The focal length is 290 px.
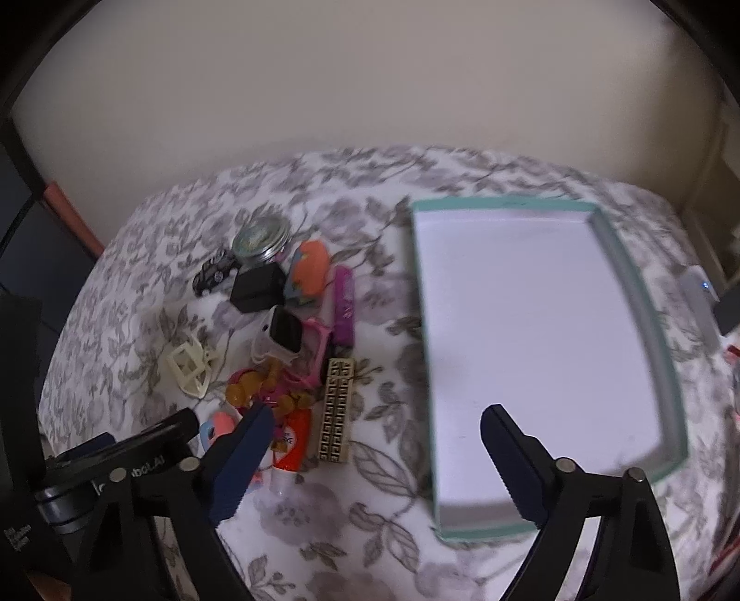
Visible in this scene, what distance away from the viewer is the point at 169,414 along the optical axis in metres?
0.233

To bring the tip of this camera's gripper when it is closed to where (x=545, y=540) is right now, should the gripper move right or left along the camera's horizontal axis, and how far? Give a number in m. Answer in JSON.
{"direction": "right", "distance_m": 0.036}

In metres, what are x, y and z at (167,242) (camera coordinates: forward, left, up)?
(0.394, 0.373, 0.150)

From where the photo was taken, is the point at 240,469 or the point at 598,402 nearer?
the point at 240,469

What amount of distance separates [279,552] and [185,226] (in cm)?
50.0

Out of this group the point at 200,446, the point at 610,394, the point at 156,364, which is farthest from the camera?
the point at 156,364

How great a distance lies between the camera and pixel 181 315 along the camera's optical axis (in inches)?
11.36

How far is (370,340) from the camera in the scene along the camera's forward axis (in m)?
0.238

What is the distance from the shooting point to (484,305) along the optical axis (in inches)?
9.15

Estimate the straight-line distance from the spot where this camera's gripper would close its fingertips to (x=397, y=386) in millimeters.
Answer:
89

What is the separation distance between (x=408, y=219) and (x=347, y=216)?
7.3cm

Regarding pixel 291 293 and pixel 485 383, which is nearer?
pixel 485 383

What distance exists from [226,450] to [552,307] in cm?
25.8

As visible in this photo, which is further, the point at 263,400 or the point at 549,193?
the point at 549,193

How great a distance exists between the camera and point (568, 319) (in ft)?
0.692

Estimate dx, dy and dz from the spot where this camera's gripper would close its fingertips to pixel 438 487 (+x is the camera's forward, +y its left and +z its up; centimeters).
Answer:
(3.2, -4.0, -6.9)

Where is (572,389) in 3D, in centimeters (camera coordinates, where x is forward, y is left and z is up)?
(18.4, -15.8, -5.1)

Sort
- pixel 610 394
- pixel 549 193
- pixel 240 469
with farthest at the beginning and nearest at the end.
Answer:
pixel 549 193 > pixel 610 394 > pixel 240 469

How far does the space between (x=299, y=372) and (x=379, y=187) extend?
245 millimetres

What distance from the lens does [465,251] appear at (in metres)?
0.263

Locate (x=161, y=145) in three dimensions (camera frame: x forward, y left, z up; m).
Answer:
(0.439, 0.521, 0.440)

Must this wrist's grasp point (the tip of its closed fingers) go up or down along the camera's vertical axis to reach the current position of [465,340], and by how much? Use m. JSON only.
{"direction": "up", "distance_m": 0.024}

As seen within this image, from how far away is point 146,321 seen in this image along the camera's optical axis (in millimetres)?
292

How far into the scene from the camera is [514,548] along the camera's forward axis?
139 millimetres

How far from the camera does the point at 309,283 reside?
253mm

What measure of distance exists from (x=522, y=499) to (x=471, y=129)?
1.495 ft

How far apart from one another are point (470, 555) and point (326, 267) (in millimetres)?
278
